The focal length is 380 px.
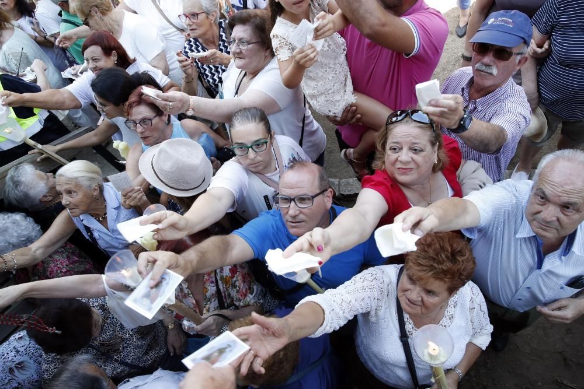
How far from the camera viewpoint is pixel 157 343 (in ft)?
8.61

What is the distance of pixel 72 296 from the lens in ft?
7.59

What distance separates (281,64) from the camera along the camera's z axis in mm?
2648

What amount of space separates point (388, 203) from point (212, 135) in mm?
1891

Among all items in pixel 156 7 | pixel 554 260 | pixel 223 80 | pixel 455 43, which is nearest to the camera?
pixel 554 260

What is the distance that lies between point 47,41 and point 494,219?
579 cm

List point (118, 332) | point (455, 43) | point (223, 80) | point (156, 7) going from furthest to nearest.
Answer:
point (455, 43)
point (156, 7)
point (223, 80)
point (118, 332)

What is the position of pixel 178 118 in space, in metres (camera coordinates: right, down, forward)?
(-1.07, -0.73, 3.64)

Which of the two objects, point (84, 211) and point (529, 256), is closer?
point (529, 256)

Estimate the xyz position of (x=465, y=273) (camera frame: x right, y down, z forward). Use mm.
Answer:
(843, 384, 1864)

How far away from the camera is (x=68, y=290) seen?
230 centimetres

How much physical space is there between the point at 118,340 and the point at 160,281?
44.1 inches

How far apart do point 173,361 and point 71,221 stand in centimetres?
134

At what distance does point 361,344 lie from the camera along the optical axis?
2.28 metres

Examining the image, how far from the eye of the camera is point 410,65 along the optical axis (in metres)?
2.54

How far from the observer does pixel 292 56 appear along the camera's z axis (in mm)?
2582

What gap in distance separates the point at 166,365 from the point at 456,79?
9.28ft

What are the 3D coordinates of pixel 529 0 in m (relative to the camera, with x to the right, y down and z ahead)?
(1.97, -1.61, 3.17)

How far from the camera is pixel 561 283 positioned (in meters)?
2.07

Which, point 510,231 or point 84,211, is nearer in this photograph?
point 510,231

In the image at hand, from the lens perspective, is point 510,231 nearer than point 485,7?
Yes

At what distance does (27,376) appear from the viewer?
7.72 ft

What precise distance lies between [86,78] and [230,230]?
2339mm
